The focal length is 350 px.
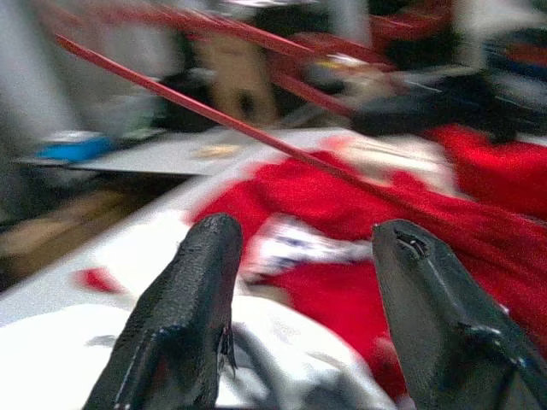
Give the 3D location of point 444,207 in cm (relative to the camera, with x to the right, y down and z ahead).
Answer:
(17.3, 0.1, 34.9)

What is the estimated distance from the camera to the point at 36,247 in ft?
3.365

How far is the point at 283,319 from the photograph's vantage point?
278mm

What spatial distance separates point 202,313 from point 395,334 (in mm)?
52

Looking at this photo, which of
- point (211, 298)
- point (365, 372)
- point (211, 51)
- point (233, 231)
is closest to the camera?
point (211, 298)

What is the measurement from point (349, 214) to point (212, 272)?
295 millimetres

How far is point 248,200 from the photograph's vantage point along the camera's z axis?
1.417 ft

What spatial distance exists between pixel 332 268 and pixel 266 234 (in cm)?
9.6

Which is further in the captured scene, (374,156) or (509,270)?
(374,156)

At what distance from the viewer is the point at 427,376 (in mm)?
70

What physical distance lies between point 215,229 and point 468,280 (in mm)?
56

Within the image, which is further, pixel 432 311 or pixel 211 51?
pixel 211 51

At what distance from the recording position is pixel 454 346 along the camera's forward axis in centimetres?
6.0

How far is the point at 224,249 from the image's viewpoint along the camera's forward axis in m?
0.078

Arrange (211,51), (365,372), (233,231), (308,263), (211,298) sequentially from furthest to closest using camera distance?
1. (211,51)
2. (308,263)
3. (365,372)
4. (233,231)
5. (211,298)

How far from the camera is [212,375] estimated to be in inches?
2.78

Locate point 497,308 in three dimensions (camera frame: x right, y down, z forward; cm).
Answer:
(4.1, 1.9, 6.2)

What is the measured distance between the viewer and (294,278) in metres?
0.317

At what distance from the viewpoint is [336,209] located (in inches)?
14.06

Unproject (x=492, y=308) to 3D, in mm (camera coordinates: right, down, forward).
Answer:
(39, 18, 62)

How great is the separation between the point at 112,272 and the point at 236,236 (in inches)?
17.42

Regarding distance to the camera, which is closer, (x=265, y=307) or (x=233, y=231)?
(x=233, y=231)

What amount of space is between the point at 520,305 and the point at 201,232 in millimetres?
254
